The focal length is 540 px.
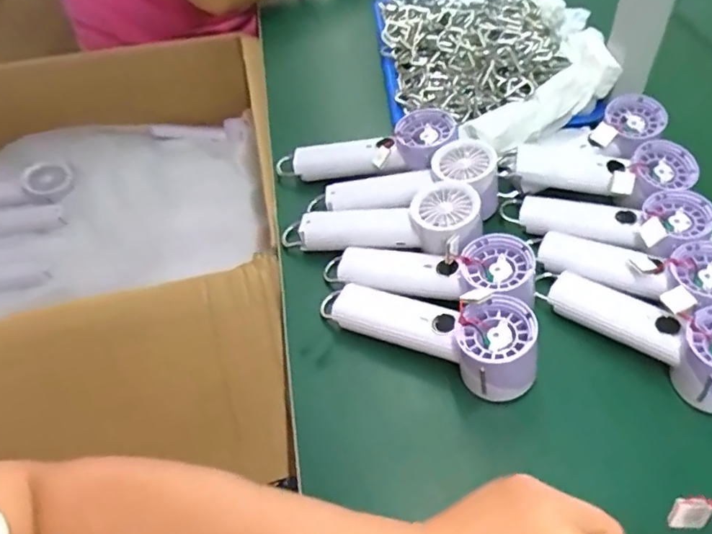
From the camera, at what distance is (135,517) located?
340 millimetres

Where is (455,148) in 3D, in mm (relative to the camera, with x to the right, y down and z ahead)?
(101, -119, 538)

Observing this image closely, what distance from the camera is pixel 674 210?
0.476 meters

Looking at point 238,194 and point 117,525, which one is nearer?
point 117,525

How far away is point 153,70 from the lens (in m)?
0.834

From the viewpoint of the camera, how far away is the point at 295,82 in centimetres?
116.5

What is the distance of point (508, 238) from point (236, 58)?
0.549 metres

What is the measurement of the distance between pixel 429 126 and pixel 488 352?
277mm

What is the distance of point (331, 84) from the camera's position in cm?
120.2

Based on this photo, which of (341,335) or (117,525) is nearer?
(117,525)

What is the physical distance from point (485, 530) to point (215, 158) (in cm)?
75.5

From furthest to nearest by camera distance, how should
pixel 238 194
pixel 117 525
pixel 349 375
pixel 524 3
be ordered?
1. pixel 238 194
2. pixel 524 3
3. pixel 349 375
4. pixel 117 525

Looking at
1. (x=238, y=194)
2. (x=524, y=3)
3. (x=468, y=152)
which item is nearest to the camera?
(x=468, y=152)

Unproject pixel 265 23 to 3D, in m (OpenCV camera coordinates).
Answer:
(-0.149, -0.420, 0.980)

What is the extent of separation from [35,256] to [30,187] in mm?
129

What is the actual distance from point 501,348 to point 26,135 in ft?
2.783

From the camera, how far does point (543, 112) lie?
0.589 meters

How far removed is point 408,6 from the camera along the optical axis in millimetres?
759

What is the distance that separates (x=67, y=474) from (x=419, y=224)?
311mm

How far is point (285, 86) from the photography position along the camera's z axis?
1.174m

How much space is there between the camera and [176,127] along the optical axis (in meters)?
0.956

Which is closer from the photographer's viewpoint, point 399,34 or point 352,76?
point 399,34

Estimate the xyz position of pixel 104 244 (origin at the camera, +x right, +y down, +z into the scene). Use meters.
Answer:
(-0.340, -0.031, 0.816)
